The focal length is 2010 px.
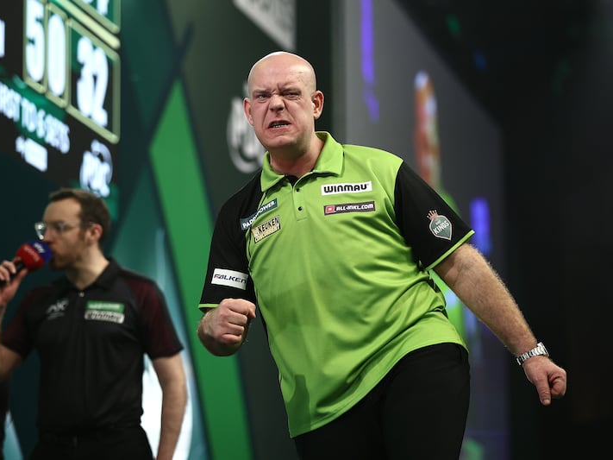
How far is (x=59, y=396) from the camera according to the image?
656 centimetres

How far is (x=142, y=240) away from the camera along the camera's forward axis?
970 cm

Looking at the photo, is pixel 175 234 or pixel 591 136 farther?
pixel 591 136

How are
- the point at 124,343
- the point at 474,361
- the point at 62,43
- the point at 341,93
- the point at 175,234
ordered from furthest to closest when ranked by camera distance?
the point at 474,361
the point at 341,93
the point at 175,234
the point at 62,43
the point at 124,343

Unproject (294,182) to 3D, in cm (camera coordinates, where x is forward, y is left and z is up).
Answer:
(500, 3, 12)

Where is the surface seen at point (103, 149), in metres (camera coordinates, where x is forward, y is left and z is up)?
(9.04, 0.92, 0.36)

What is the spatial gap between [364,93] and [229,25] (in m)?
2.54

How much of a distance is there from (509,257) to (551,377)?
1553 centimetres

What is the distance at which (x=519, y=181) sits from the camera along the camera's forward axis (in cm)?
1992

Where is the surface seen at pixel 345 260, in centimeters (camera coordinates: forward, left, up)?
(470, -9, -7)

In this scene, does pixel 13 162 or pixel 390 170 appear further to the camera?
pixel 13 162

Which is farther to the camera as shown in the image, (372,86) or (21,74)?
(372,86)

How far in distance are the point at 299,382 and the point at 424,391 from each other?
0.38 m

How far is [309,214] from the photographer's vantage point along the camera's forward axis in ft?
15.8

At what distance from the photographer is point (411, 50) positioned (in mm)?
16092

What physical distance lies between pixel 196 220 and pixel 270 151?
19.1ft

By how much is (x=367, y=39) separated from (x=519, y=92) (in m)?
5.36

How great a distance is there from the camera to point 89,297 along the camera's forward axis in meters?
6.85

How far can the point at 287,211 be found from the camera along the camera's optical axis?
4.88m

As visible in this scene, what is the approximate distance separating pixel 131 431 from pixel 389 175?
83.0 inches

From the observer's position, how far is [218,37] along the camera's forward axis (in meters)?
11.7

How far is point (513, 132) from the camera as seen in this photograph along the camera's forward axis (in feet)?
65.9

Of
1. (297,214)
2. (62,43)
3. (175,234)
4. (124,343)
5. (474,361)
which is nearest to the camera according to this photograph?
(297,214)
